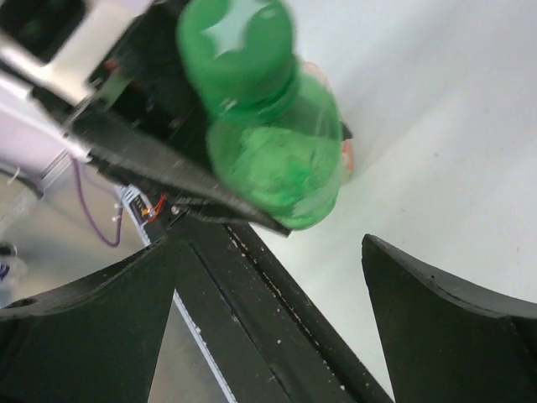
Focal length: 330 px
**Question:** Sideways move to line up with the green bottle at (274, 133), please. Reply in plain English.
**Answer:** Centering the tool tip on the green bottle at (274, 133) calls for a sideways translation of 2 mm to the right.

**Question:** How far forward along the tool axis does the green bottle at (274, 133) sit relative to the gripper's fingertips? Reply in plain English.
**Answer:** To be level with the green bottle at (274, 133), the gripper must still advance 11 mm.

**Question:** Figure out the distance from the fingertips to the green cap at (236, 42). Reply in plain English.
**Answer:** Distance from the fingertips to the green cap at (236, 42): 89 mm.

